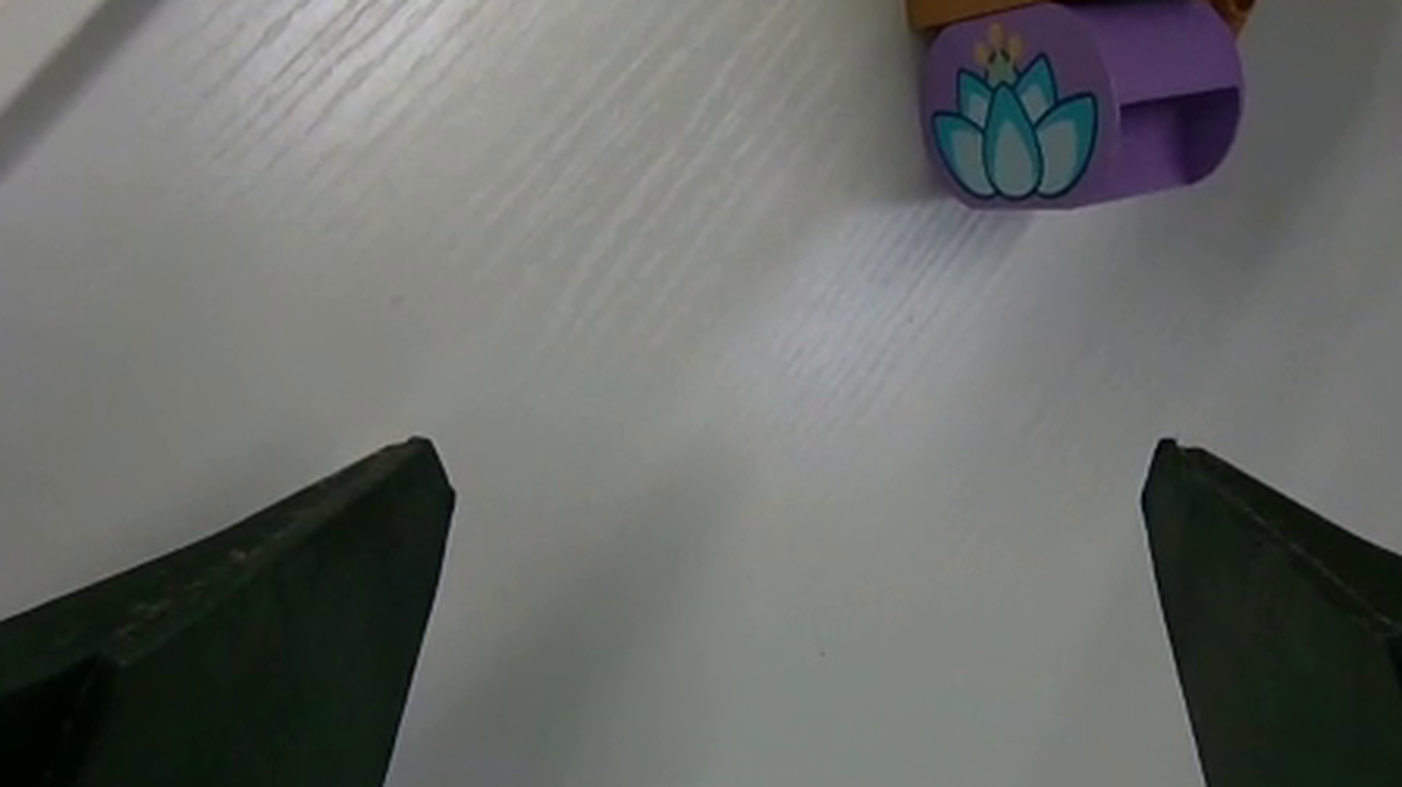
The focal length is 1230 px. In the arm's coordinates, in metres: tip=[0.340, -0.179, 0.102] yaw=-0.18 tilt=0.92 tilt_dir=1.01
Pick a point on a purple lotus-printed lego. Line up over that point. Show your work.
Purple lotus-printed lego: at (1077, 105)
Where the gripper would land: (591, 403)
Offset right in the picture ≈ 0.074 m
Offset up in the picture ≈ 0.054 m
Picture right, in the arm's axes = (cos(yaw), sin(yaw)) = (cos(-0.18), sin(-0.18)) = (0.984, -0.179)
Picture up, in the arm's axes = (-sin(yaw), cos(yaw)) = (0.179, 0.984)
Move = offset right × picture right + offset up × picture up = 0.074 × (0.984, -0.179) + 0.054 × (0.179, 0.984) = (0.082, 0.040) m
New position = tip + move = (0.340, -0.179) + (0.082, 0.040) = (0.422, -0.139) m
Distance to move = √(0.082² + 0.040²) = 0.091 m
Lined up before the move (within 0.02 m)? 0.091 ≥ 0.02, so no
